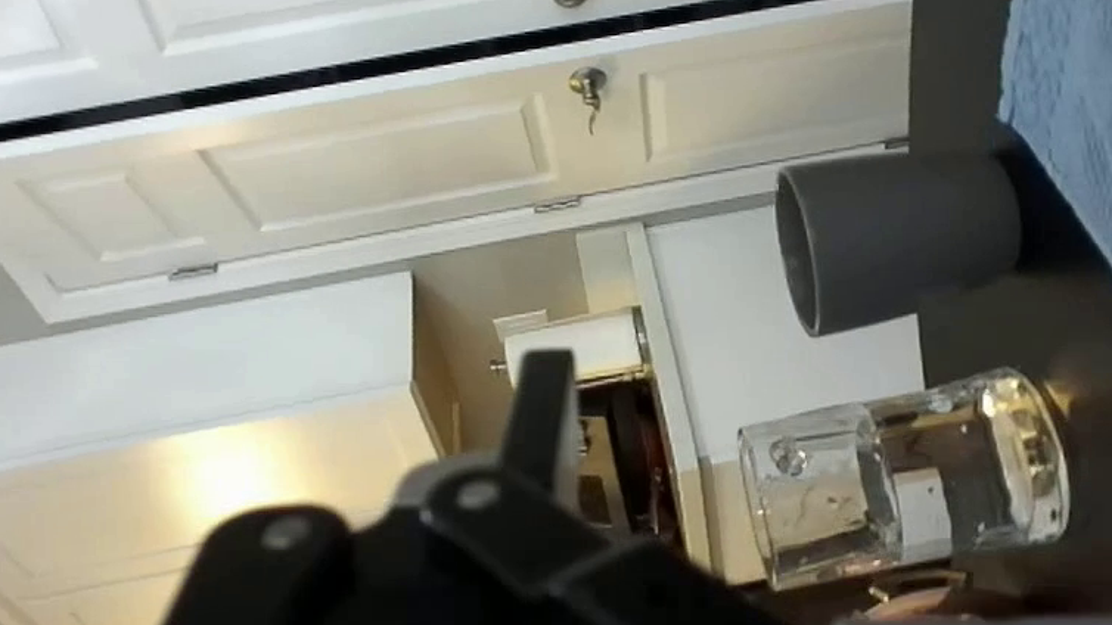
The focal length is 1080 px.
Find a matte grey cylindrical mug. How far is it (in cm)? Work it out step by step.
Location: (898, 221)
Opposite edges: (781, 255), (1019, 214)
Span in pixels = sqrt((1019 - 781)^2 + (255 - 214)^2) = 242 px
Real span ≈ 12.3 cm
Depth = focal length * real span / span in pixels = 1080 * 12.3 / 242 = 54.9 cm
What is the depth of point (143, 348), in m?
2.27
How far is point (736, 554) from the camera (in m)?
2.18
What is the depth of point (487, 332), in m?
2.54
